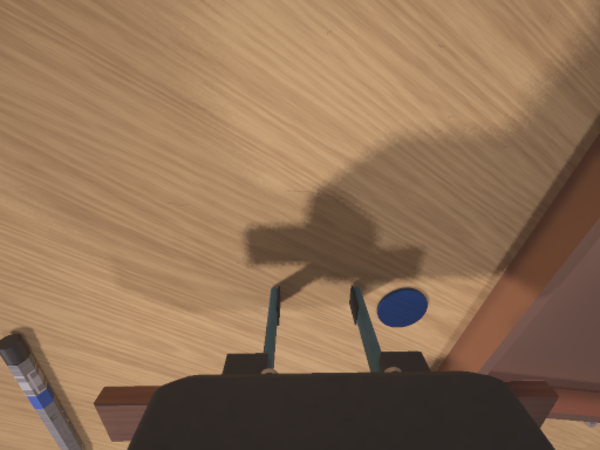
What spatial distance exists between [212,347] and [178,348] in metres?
0.018

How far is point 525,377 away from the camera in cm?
17.6

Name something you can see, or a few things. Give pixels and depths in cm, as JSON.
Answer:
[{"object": "pencil", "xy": [38, 391], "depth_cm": 15.1}, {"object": "coin", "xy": [402, 307], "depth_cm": 14.4}]

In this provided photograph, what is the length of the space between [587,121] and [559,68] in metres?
0.026

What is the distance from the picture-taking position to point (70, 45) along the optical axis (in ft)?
0.287

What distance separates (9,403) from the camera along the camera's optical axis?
167mm

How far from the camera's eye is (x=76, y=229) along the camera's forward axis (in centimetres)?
11.6

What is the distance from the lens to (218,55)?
0.091 metres

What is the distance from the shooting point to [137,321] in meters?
0.142

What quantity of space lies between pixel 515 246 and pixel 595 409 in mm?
139

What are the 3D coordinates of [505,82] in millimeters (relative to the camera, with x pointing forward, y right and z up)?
(99, 72, 50)

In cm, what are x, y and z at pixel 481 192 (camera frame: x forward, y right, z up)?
(11.8, 7.6, 1.4)

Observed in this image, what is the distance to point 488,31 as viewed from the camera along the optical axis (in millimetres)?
91

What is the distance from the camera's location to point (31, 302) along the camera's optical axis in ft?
0.436
